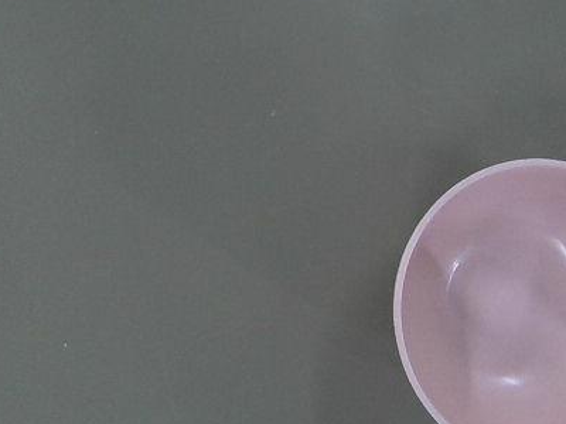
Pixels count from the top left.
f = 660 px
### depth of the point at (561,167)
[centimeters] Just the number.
29.1

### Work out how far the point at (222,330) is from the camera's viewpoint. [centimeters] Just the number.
33.0

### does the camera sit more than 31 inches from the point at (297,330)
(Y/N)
N

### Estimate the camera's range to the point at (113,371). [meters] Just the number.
0.326

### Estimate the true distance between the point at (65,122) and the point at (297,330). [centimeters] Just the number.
15.4

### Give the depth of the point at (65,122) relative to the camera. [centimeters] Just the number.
32.9

